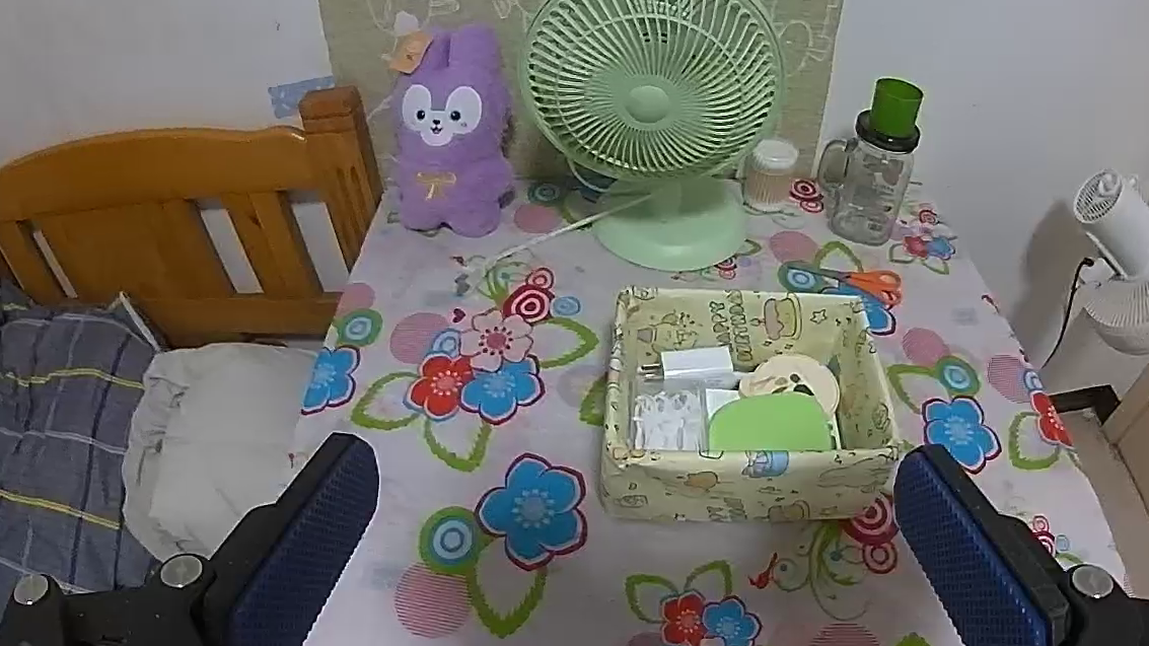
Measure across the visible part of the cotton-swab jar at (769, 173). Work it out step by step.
Physical size ≈ 9.1 cm
Endpoints: (761, 211), (777, 137)
Size in the image = √((777 - 761)² + (211 - 137)²) = 76 px
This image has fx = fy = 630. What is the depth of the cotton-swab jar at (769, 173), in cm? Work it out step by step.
Depth = focal length · physical size / size in the image = 630 · 9.1 / 76 = 75.4 cm
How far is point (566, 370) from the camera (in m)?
0.547
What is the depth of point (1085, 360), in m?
1.202
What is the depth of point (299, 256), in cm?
79.0
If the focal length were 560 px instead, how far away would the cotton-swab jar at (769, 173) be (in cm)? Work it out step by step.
Depth = focal length · physical size / size in the image = 560 · 9.1 / 76 = 67.1 cm
